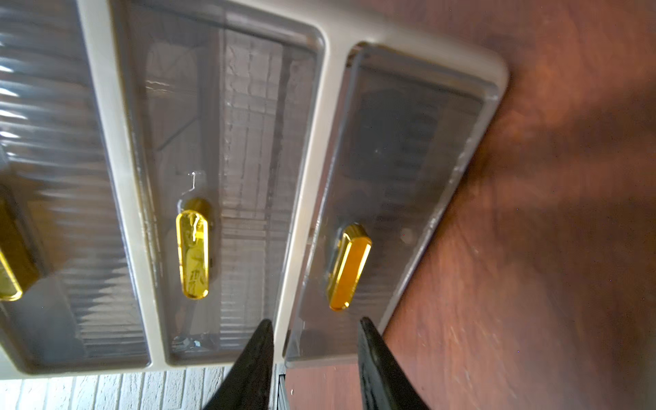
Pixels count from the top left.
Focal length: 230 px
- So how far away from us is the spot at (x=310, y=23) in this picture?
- 8 cm
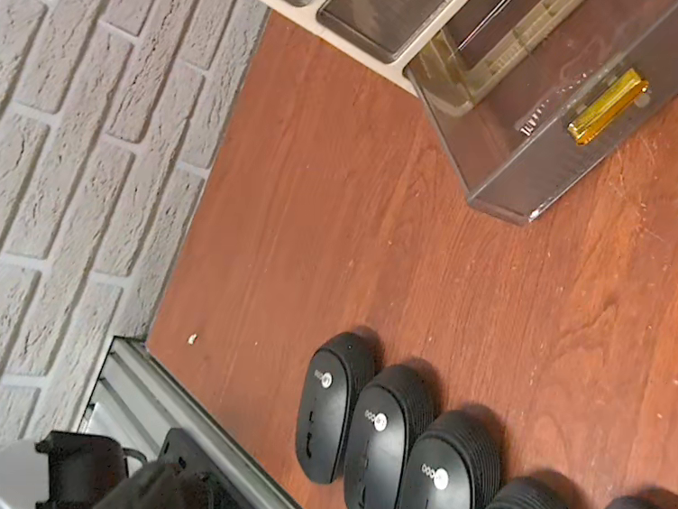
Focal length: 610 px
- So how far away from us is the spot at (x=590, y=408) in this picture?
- 33 cm
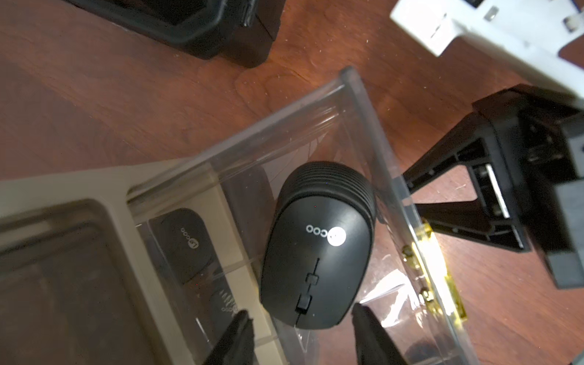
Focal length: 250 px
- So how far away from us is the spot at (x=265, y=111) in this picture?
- 25 cm
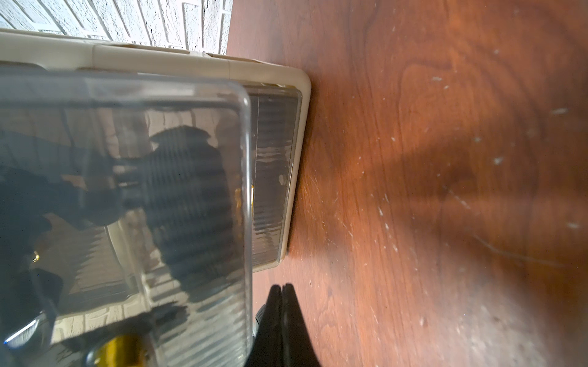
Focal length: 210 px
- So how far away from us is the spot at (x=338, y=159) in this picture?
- 14 cm
